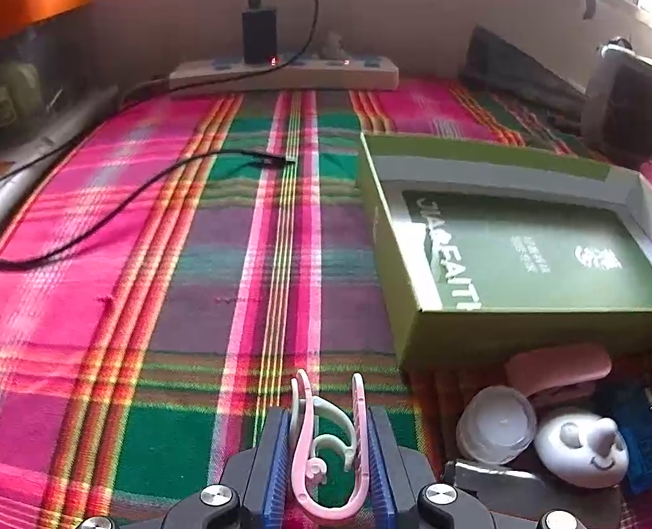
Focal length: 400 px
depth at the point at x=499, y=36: 459 mm.
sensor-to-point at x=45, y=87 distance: 359 mm.
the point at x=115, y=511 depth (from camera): 106 mm.
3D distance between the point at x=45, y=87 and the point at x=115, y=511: 477 mm.
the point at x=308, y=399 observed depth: 119 mm.
